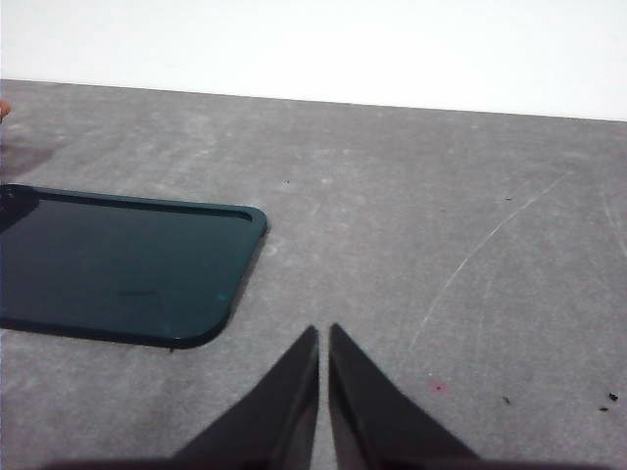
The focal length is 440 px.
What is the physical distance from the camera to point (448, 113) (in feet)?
2.20

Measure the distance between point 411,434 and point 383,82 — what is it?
653mm

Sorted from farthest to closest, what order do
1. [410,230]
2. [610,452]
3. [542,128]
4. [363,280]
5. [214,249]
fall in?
1. [542,128]
2. [410,230]
3. [214,249]
4. [363,280]
5. [610,452]

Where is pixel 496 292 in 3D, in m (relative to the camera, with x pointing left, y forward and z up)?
(-0.127, 0.322, -0.043)

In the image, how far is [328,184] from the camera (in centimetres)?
46.1

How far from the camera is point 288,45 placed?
652mm

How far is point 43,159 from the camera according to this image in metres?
0.49

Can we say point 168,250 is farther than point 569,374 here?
Yes

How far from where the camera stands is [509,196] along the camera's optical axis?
0.45m

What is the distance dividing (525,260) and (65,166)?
18.14 inches

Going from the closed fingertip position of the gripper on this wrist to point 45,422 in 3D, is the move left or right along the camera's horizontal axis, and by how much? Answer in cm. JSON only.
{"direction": "left", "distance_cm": 14.1}

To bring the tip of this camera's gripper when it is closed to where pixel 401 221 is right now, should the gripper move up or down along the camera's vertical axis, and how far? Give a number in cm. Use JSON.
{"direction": "up", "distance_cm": 4.1}

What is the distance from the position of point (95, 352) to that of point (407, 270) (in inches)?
8.62

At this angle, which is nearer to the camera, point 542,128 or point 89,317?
point 89,317

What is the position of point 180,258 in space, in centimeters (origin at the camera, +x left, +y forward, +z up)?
(10.7, 33.8, -1.9)

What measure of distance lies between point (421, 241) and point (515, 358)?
0.13m

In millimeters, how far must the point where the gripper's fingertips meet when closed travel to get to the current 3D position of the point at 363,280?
208

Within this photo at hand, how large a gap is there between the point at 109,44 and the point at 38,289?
51.6 cm

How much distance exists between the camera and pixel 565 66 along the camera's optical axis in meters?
0.63

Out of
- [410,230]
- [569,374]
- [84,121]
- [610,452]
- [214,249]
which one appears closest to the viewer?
[610,452]

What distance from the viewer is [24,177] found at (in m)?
0.45

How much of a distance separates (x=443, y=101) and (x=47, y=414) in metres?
0.62

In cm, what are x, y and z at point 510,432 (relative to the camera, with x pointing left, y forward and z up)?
(-9.8, 22.9, -10.2)

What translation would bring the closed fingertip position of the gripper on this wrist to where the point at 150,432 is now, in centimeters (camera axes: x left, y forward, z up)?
(8.7, 10.0, -7.0)

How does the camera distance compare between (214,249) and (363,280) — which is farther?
(214,249)

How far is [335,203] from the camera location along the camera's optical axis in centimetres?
42.7

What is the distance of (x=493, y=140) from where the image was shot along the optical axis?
58.1cm
